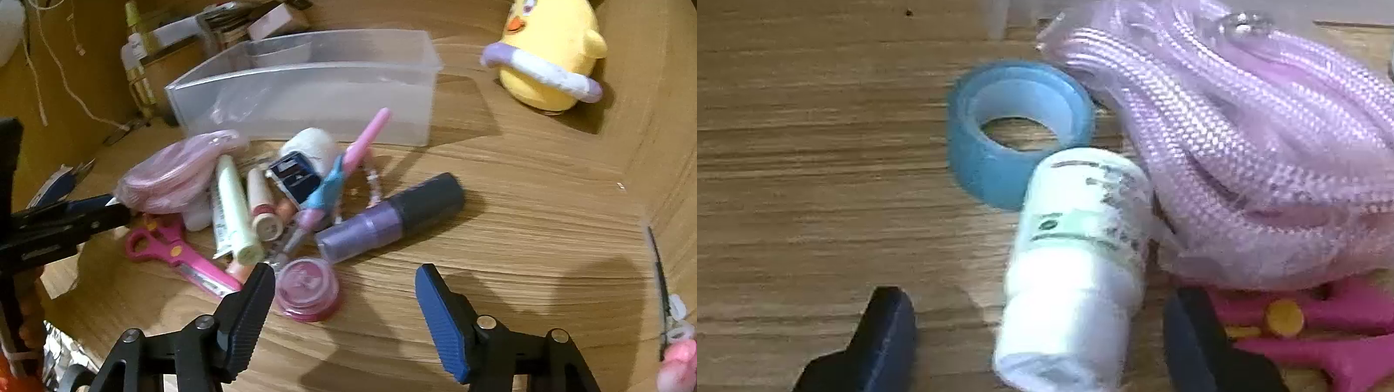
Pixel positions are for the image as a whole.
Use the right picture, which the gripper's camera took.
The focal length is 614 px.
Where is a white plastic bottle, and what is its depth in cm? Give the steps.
Position in the image: (1078, 272)
Endpoints: (1007, 264), (1144, 288)
Size in pixels = sqrt((1144 - 1007)**2 + (288 - 264)**2) = 139 px
True size ~ 2.8 cm
Distance = focal length * true size / size in pixels = 614 * 2.8 / 139 = 12.4 cm
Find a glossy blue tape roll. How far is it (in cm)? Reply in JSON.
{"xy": [1020, 129], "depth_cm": 17.6}
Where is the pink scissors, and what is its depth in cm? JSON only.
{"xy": [1371, 336], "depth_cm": 13.8}
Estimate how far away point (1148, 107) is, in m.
0.144
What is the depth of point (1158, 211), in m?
0.130
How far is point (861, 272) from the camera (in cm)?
13.8
